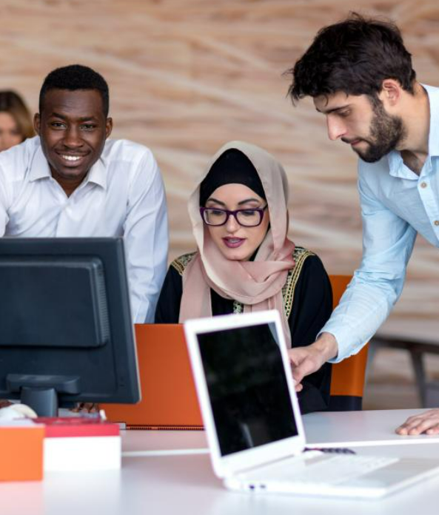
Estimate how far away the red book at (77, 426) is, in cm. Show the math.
Endpoints: (44, 428), (119, 425)
Physical size ≈ 13.5 cm
Apparent size = √((119 − 44)² + (428 − 425)²) = 75 px
Focal length ≈ 940 px
Depth = focal length × physical size ÷ apparent size = 940 × 13.5 ÷ 75 = 169.2 cm
